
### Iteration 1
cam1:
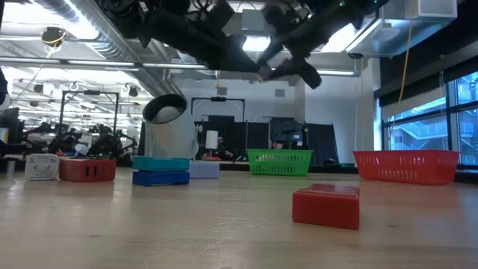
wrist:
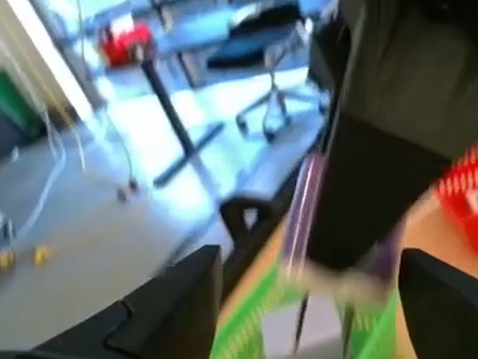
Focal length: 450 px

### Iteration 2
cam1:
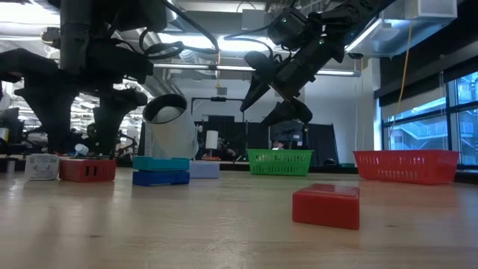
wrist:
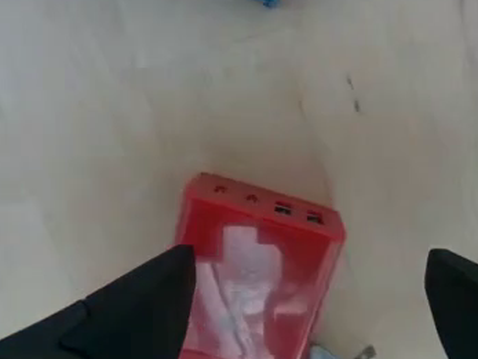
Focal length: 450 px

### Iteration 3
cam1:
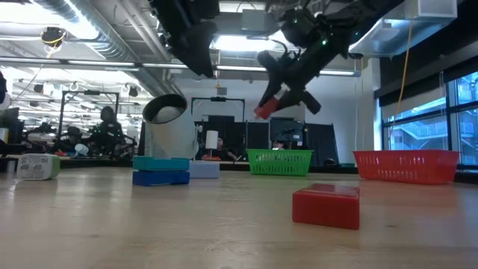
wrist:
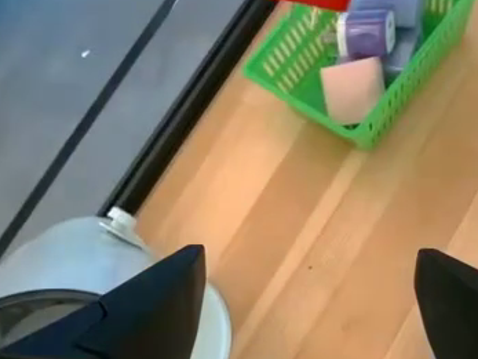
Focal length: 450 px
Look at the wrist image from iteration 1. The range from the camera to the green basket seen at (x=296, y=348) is 1 ft.
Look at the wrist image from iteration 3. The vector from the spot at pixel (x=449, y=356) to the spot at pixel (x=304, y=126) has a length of 1 ft.
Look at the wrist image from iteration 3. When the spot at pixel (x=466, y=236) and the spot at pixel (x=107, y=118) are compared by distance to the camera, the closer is the spot at pixel (x=466, y=236).
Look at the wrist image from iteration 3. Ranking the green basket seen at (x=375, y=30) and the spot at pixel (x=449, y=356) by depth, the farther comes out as the green basket seen at (x=375, y=30).
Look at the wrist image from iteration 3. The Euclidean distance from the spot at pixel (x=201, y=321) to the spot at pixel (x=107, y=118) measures 5 ft.
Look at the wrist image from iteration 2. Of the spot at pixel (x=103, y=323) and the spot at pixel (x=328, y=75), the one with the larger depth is the spot at pixel (x=328, y=75).
